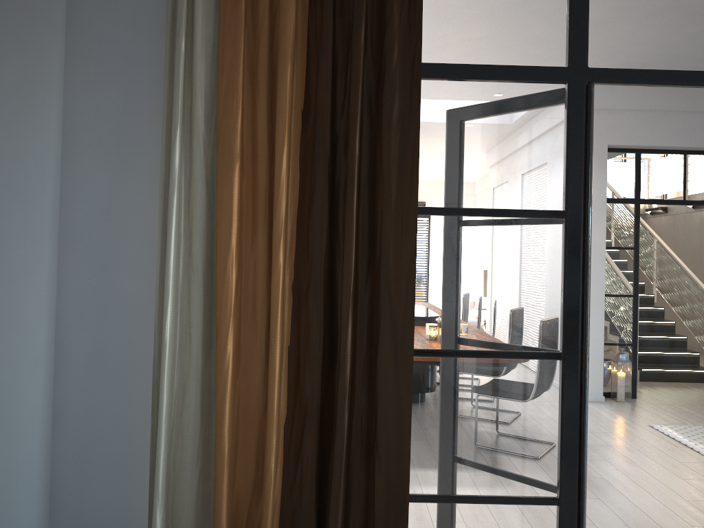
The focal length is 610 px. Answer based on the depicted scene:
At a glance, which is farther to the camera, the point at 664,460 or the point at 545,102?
the point at 664,460

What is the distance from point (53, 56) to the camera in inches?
75.2

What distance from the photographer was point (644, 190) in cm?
662

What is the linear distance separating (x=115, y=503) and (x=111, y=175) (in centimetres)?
106

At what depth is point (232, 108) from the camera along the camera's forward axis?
1892 millimetres

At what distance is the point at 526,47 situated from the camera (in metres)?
2.23

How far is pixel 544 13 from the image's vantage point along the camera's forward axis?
2229mm

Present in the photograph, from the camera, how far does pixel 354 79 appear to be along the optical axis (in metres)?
1.85

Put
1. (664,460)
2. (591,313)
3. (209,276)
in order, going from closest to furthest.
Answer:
(209,276)
(664,460)
(591,313)

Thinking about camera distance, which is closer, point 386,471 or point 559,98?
point 386,471

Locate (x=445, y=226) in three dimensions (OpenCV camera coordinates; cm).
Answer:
(34, -8, 221)

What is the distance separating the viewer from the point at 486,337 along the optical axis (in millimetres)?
2207

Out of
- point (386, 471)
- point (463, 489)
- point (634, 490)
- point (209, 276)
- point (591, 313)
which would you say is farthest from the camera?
point (591, 313)

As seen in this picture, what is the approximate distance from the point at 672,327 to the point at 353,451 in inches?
313

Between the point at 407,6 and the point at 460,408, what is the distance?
1.38 meters

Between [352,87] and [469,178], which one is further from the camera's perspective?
[469,178]

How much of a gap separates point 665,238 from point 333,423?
11308mm

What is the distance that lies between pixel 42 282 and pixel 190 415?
0.61 m

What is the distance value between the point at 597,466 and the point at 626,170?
354 centimetres

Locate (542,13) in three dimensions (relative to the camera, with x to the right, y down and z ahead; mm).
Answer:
(698, -858, 2229)

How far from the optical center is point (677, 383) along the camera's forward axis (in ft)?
24.5

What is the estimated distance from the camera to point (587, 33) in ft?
7.28

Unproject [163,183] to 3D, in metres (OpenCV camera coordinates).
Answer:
(-0.60, -0.21, 1.93)
